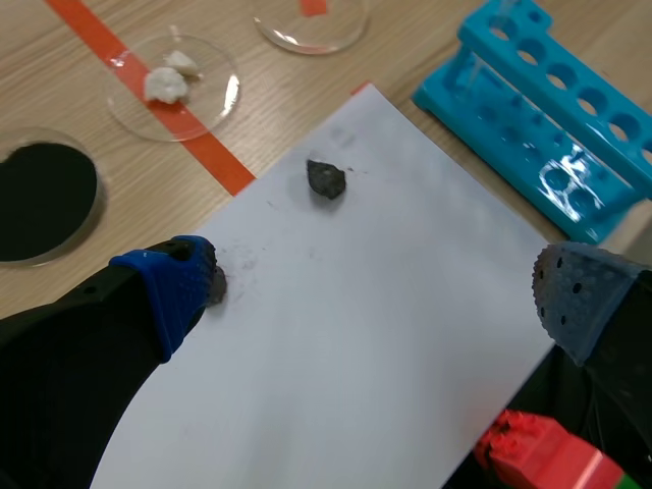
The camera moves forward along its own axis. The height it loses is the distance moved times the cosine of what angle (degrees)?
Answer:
19
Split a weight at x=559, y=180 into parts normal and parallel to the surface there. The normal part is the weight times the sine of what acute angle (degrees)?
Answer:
89
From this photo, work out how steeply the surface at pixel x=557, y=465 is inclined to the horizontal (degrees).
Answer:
45
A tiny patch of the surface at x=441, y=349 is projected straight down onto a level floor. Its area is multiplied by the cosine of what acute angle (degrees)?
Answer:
0
